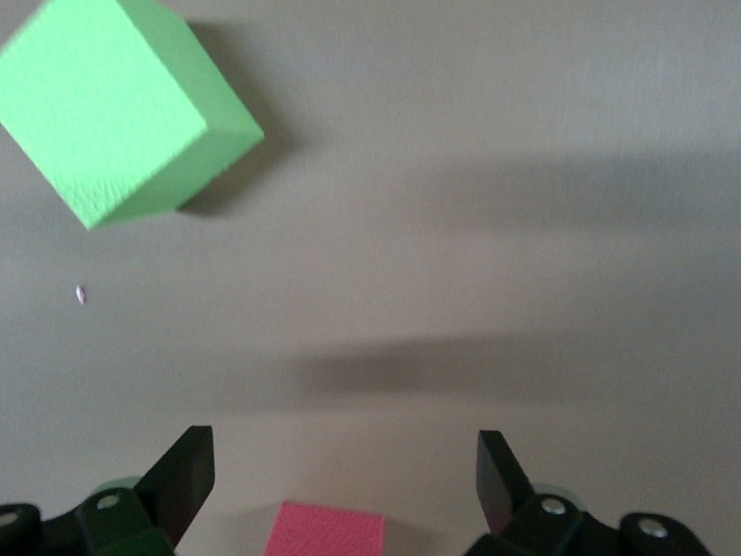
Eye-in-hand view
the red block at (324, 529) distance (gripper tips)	107 mm
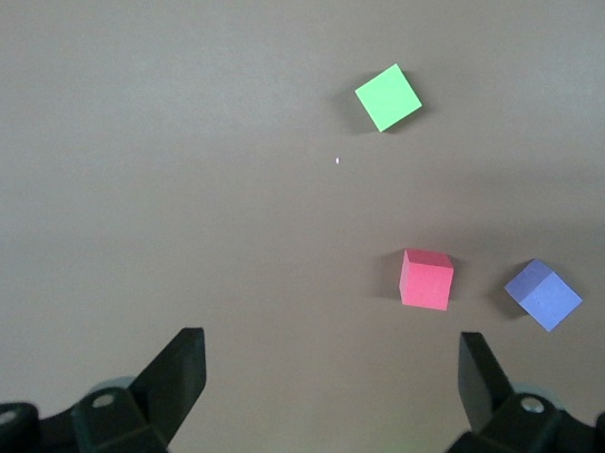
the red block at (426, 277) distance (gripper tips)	419 mm
